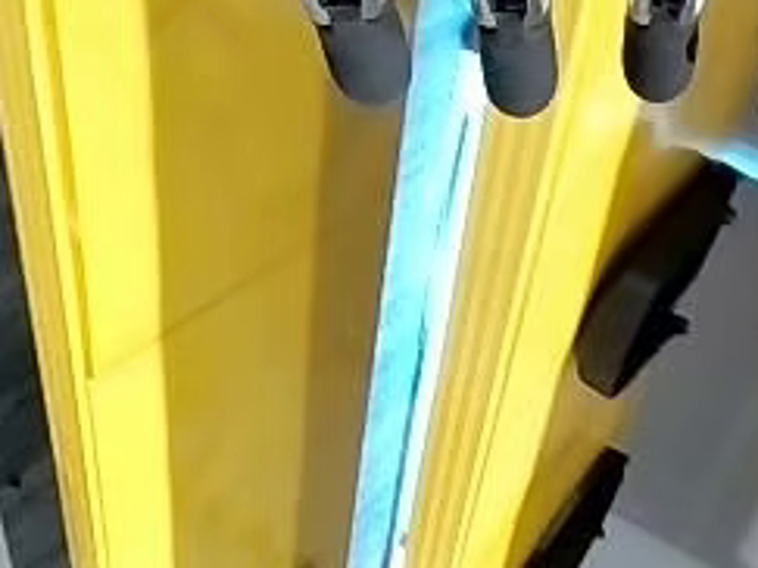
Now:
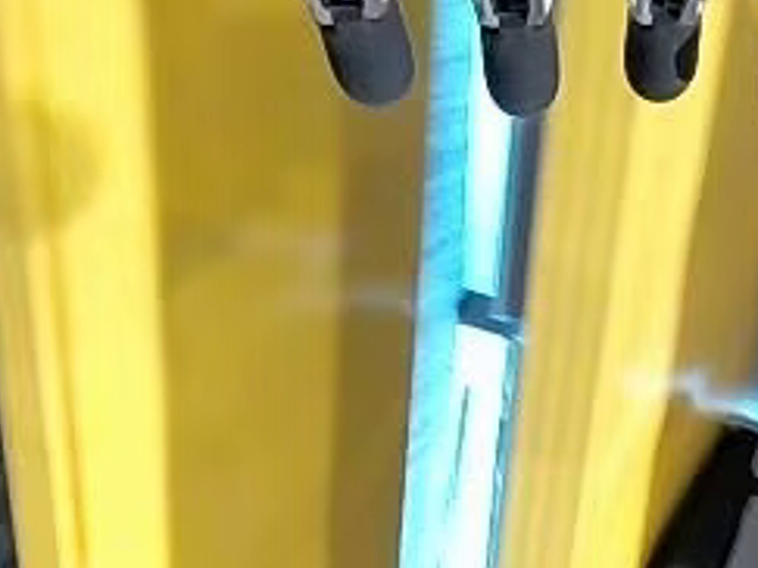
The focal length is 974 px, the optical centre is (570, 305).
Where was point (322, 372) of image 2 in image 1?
[315, 65]
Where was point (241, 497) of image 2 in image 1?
[230, 177]
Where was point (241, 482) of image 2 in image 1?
[231, 162]
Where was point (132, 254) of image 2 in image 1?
out of view
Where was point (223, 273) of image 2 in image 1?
out of view
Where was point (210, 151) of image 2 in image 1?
out of view
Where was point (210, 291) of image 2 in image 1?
out of view
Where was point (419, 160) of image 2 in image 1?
out of view
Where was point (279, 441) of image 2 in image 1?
[269, 128]
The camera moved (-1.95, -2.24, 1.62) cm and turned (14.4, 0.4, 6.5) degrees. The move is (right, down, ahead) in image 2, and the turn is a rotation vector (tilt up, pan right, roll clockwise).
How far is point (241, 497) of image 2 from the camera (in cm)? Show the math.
Same point in image 1: (230, 177)
Lens distortion: small
With the camera's turn undone = (230, 177) rotated by (-14.4, -0.4, -6.5) degrees = (223, 463)
Disparity in y = 463 - 497 = -34 px
Pixels from centre = 463 - 305 = 158 px
Depth = (focal length × move down - pixels from centre × move ahead) / disparity = (974 × (-2.24) - 158 × 1.62) / (-34) = (-2181.76 - 255.96) / (-34) = -2437.72 / (-34) = 71.7 cm
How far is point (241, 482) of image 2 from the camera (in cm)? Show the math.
Same point in image 1: (231, 162)
Lens distortion: small
With the camera's turn undone = (231, 162) rotated by (-14.4, -0.4, -6.5) degrees = (223, 447)
Disparity in y = 447 - 482 = -35 px
Pixels from centre = 447 - 305 = 142 px
Depth = (focal length × move down - pixels from centre × move ahead) / disparity = (974 × (-2.24) - 142 × 1.62) / (-35) = (-2181.76 - 230.04) / (-35) = -2411.8 / (-35) = 68.9 cm
